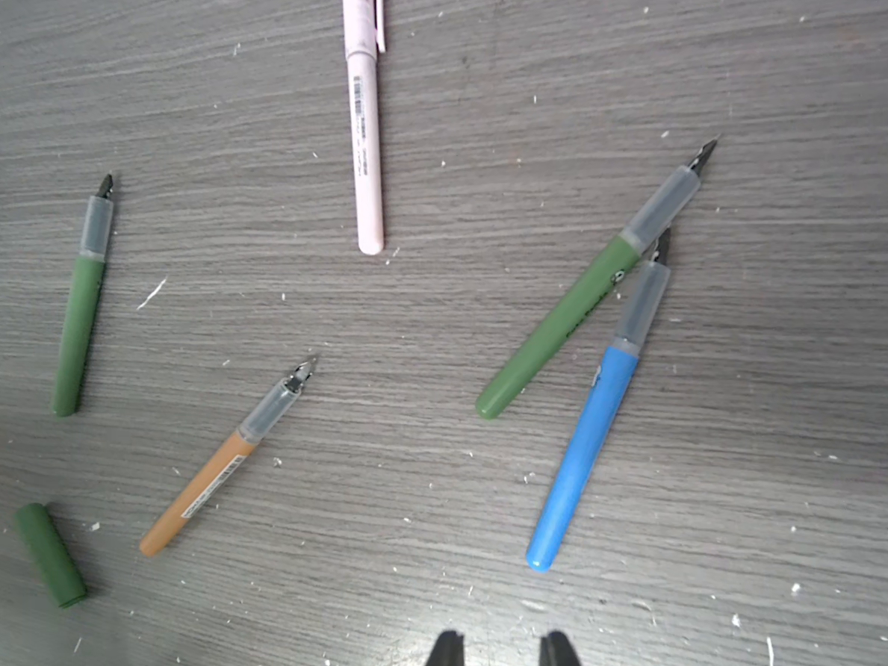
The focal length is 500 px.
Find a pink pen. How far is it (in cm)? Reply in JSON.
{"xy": [364, 38], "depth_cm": 21.9}
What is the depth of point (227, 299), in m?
0.245
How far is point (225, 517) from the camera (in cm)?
23.7
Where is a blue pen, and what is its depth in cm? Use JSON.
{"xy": [653, 275], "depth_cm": 17.5}
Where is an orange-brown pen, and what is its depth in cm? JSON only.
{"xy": [255, 427], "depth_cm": 22.4}
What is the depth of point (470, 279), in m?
0.205
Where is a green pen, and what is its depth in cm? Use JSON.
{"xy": [663, 206], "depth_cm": 17.5}
